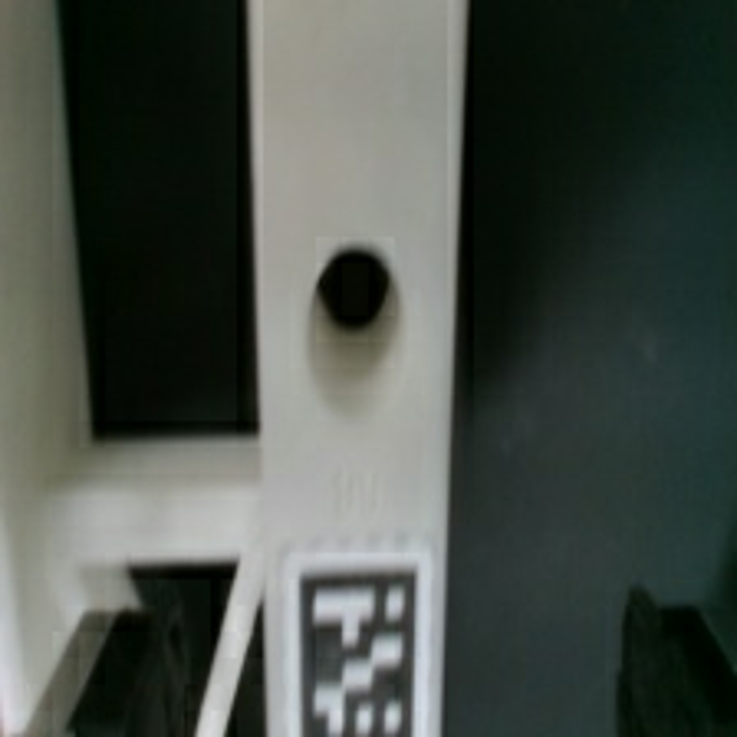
The spot at (567, 485) is at a depth of 134 millimeters.
The range from the camera to the spot at (495, 590) is 139 millimeters.
In the real scene, the spot at (495, 534) and the spot at (514, 340) are separated by 30 millimeters, point to point.
The actual distance between the spot at (74, 37) and the spot at (567, 485) is close to 130 millimeters.
Along the viewing axis, the spot at (495, 534) lies beyond the spot at (74, 37) by 23 millimeters.
